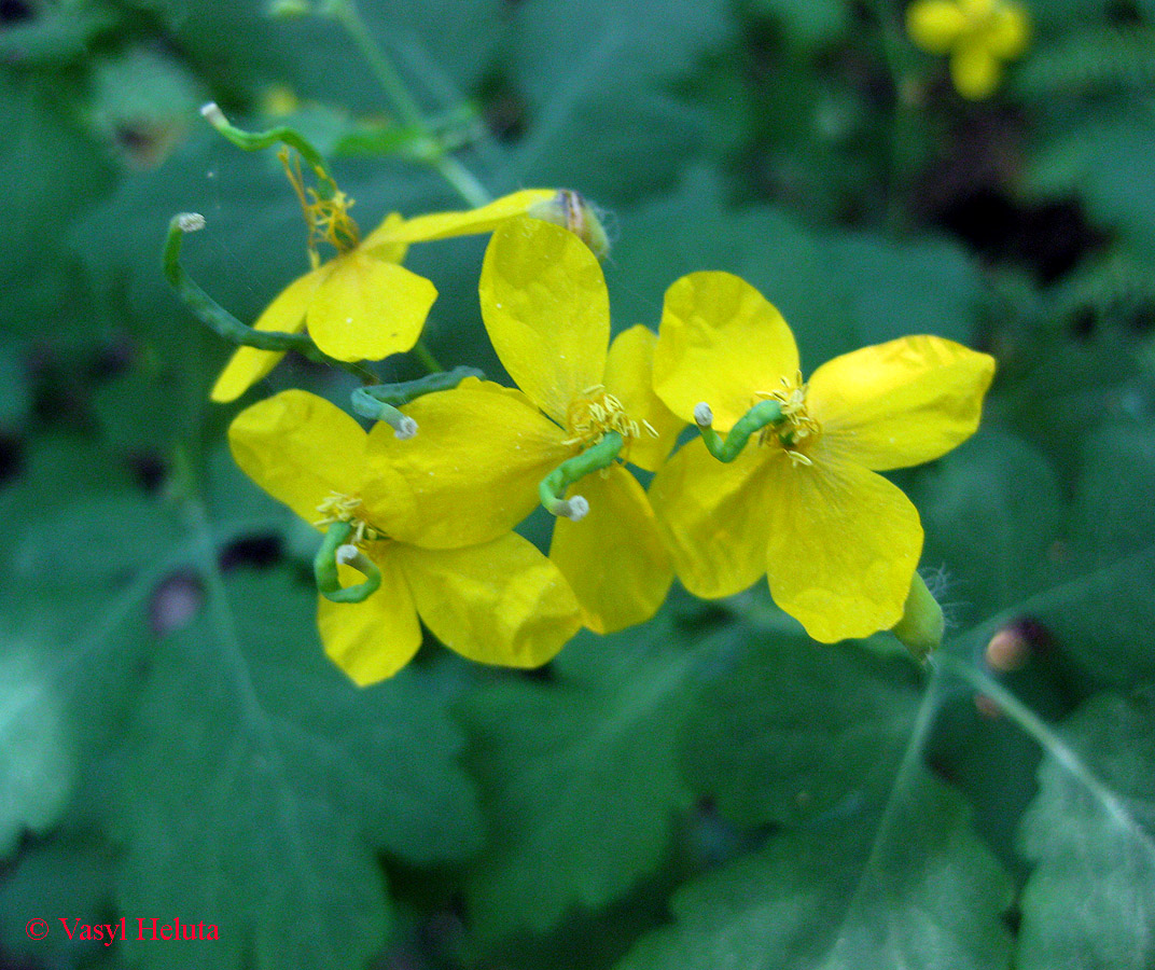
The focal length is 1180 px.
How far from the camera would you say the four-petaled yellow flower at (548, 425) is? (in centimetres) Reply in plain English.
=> Depth: 7 cm.
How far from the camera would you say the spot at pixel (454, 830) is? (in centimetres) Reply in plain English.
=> Depth: 10 cm.
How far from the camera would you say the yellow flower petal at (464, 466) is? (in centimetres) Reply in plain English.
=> Depth: 7 cm.
